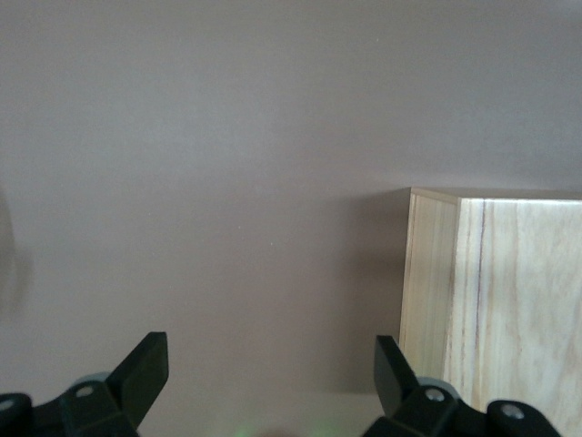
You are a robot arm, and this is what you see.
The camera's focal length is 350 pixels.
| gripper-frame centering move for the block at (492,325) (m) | 0.26 right / 0.09 down |
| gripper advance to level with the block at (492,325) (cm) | 27 |
